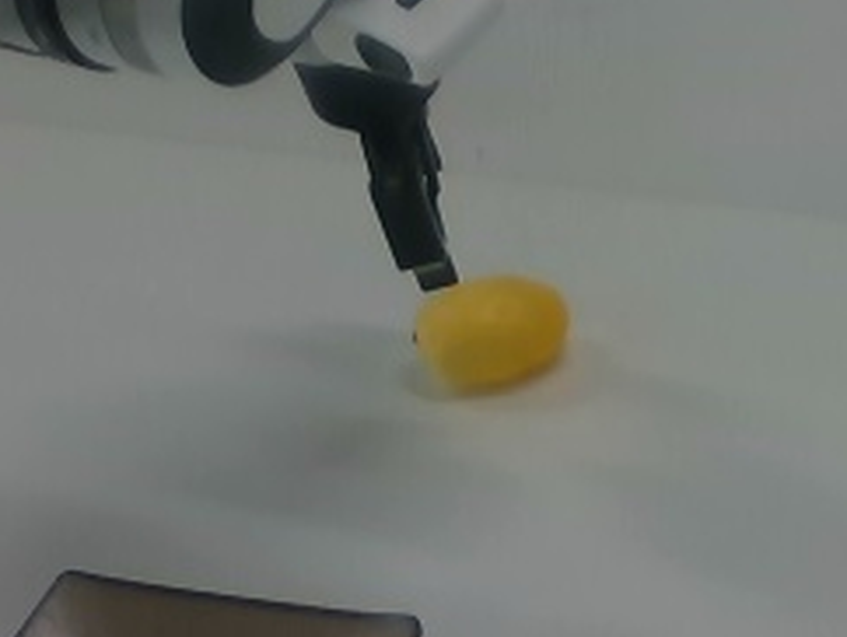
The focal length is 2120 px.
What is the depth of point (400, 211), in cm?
110.9
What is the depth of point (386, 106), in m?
1.09
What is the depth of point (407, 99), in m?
1.09
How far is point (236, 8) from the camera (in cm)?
92.9
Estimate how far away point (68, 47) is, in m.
0.98
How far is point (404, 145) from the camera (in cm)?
111.1
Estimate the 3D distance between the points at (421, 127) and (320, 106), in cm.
6.0
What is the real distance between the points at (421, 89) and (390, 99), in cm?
1.9
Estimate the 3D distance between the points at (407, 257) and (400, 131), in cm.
6.8
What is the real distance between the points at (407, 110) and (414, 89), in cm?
1.2
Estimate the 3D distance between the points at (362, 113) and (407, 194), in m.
0.05
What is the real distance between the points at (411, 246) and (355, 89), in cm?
9.5
